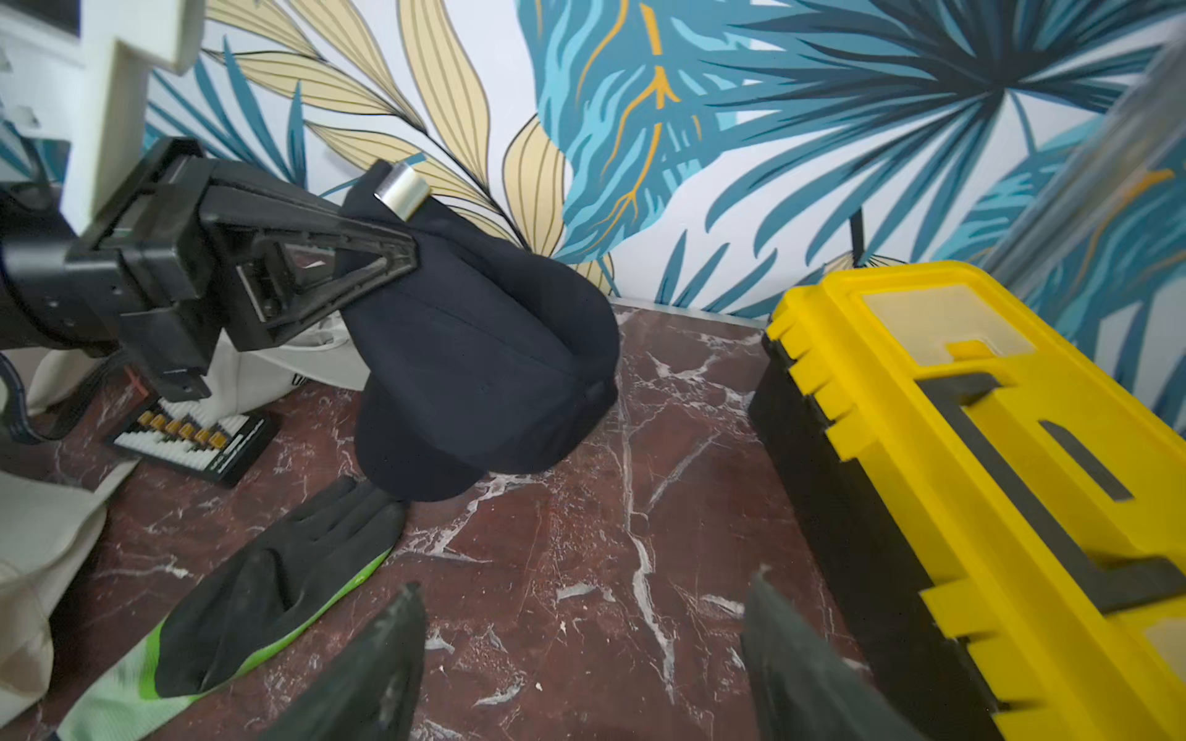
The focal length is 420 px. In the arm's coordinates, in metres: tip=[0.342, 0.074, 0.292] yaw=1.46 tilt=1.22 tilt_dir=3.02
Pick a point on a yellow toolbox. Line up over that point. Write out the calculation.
Yellow toolbox: pixel (962, 449)
Going straight down, the gripper lands at: (569, 727)
Offset right in the picture ≈ 0.218 m
Offset up in the picture ≈ 0.104 m
Picture right, in the arm's axes = (cos(yaw), sin(yaw)) = (cos(1.46), sin(1.46)) = (0.111, 0.994)
Picture up, in the arm's axes = (-sin(yaw), cos(yaw)) = (-0.994, 0.111)
Move = offset right × picture right + offset up × picture up = 0.218 × (0.111, 0.994) + 0.104 × (-0.994, 0.111) = (-0.079, 0.228) m
New position = tip + move = (0.342, 0.074) + (-0.079, 0.228) = (0.263, 0.302) m
Distance to move = √((-0.079)² + 0.228²) = 0.241 m
Lined up to begin with (within 0.02 m)? 0.241 ≥ 0.02, so no
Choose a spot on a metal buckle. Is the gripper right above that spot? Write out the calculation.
Metal buckle: pixel (400, 188)
Going straight down, the gripper lands at: (569, 727)
Offset right in the picture ≈ -0.087 m
Offset up in the picture ≈ 0.157 m
Picture right, in the arm's axes = (cos(yaw), sin(yaw)) = (cos(1.46), sin(1.46)) = (0.111, 0.994)
Picture up, in the arm's axes = (-sin(yaw), cos(yaw)) = (-0.994, 0.111)
Move = offset right × picture right + offset up × picture up = -0.087 × (0.111, 0.994) + 0.157 × (-0.994, 0.111) = (-0.166, -0.069) m
New position = tip + move = (0.342, 0.074) + (-0.166, -0.069) = (0.176, 0.005) m
Distance to move = √((-0.166)² + (-0.069)²) = 0.180 m
Lined up (within 0.02 m)? 0.180 ≥ 0.02, so no
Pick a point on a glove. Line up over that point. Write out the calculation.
Glove: pixel (269, 577)
Going straight down, the gripper lands at: (569, 727)
Offset right in the picture ≈ -0.246 m
Offset up in the picture ≈ 0.083 m
Picture right, in the arm's axes = (cos(yaw), sin(yaw)) = (cos(1.46), sin(1.46)) = (0.111, 0.994)
Picture up, in the arm's axes = (-sin(yaw), cos(yaw)) = (-0.994, 0.111)
Move = offset right × picture right + offset up × picture up = -0.246 × (0.111, 0.994) + 0.083 × (-0.994, 0.111) = (-0.110, -0.235) m
New position = tip + move = (0.342, 0.074) + (-0.110, -0.235) = (0.232, -0.161) m
Distance to move = √((-0.110)² + (-0.235)²) = 0.259 m
Lined up to begin with (within 0.02 m)? 0.259 ≥ 0.02, so no
